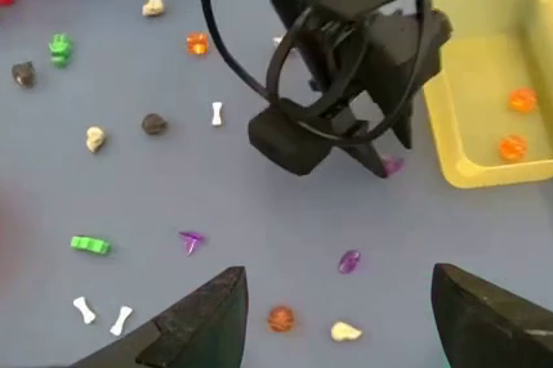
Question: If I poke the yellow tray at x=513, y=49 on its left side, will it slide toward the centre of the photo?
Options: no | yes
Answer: no

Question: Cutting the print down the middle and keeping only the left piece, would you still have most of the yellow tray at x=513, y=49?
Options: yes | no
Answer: no

